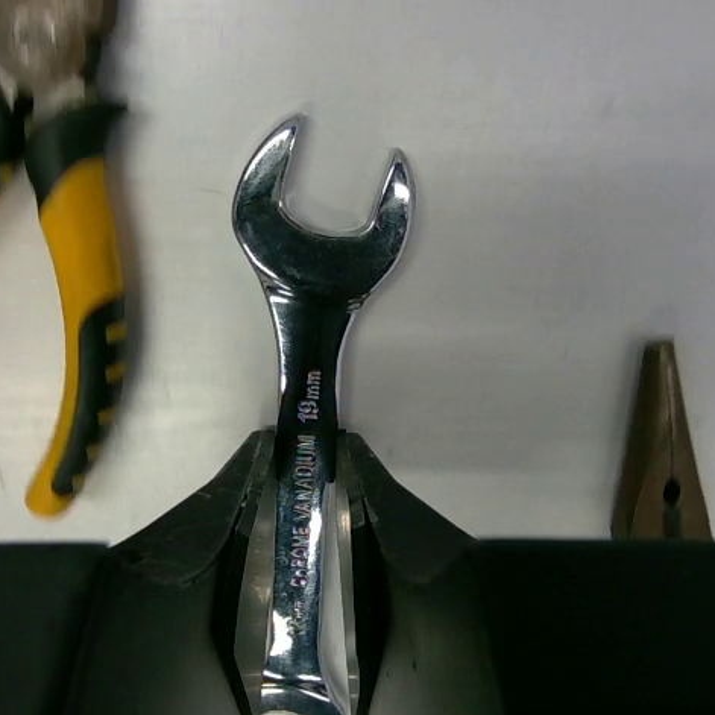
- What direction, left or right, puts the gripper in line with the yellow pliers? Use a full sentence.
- Measured against the claw, the yellow pliers lies left.
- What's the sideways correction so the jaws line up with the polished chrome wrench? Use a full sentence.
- Compared with the fingertips, the polished chrome wrench sits off to the side by 0.3 cm to the right.
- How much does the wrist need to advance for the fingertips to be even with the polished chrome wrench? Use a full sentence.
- To be level with the polished chrome wrench, the gripper must still advance 1.4 cm.
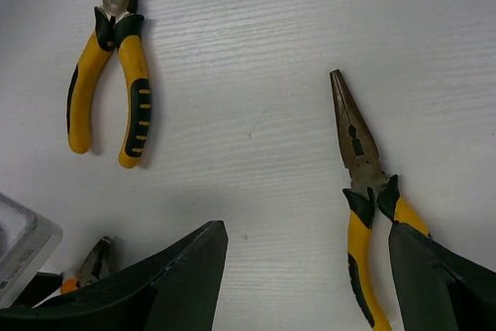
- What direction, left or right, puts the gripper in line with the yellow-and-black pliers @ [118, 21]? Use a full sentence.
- Measured against the claw, the yellow-and-black pliers @ [118, 21] lies left.
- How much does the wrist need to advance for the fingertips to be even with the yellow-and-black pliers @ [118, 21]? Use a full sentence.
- To be level with the yellow-and-black pliers @ [118, 21], the gripper must still advance 14.6 cm.
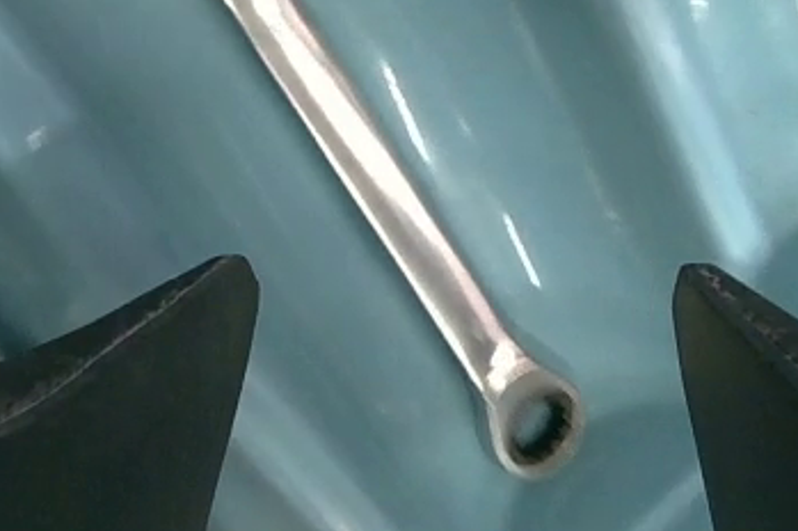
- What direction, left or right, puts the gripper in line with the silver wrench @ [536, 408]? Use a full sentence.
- Measured against the claw, the silver wrench @ [536, 408] lies right.
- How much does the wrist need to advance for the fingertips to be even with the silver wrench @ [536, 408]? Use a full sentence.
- To be level with the silver wrench @ [536, 408], the gripper must still advance 4.8 cm.
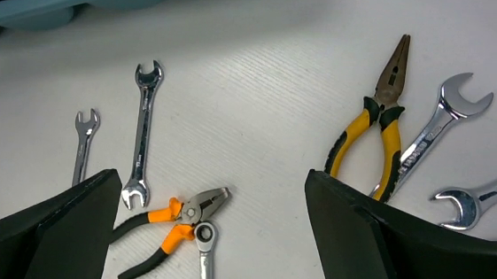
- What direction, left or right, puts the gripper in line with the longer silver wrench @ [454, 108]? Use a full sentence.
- Measured against the claw, the longer silver wrench @ [454, 108] lies right.
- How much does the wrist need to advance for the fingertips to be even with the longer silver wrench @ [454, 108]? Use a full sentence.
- To be level with the longer silver wrench @ [454, 108], the gripper must still advance 12.1 cm.
